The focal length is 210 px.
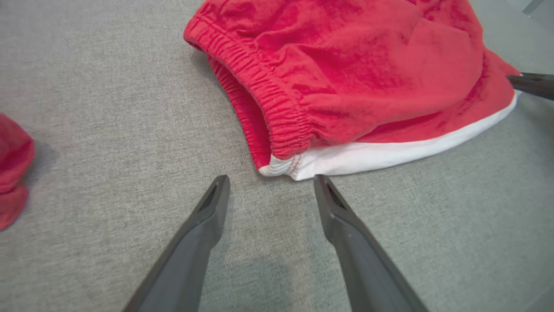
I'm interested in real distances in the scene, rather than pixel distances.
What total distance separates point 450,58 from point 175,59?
7.92 inches

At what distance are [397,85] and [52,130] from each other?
20.5 centimetres

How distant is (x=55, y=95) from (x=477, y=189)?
0.287m

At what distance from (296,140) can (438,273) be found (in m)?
0.117

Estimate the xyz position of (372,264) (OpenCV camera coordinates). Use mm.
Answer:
(27, 32, 59)

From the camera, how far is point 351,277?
63 millimetres

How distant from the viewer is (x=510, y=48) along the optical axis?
276mm

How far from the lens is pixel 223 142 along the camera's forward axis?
126 mm

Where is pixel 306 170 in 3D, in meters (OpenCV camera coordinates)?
(0.016, 0.011, 0.120)

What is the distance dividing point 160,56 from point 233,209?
0.399 ft

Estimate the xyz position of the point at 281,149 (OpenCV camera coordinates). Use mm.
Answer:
(2, 0, 98)

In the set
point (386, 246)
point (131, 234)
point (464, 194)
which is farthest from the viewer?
point (464, 194)

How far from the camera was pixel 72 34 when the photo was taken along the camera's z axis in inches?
5.92

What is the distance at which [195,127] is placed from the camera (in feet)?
0.418

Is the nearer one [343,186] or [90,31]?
[343,186]

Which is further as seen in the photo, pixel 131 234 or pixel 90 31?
pixel 90 31

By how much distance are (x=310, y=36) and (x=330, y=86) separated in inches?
1.37

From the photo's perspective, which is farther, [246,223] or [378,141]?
[378,141]

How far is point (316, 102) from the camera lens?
0.099 m

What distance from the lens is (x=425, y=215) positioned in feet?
0.435

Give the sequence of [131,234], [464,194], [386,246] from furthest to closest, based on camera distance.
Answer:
[464,194], [386,246], [131,234]

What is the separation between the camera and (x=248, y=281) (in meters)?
0.101

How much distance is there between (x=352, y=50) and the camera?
12.2 centimetres
